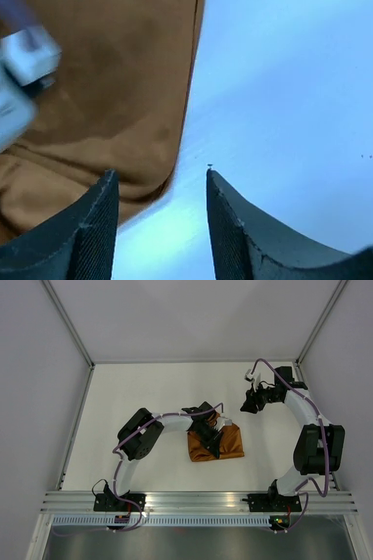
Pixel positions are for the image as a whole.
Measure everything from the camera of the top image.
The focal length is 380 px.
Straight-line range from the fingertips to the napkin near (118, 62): 0.162 m.
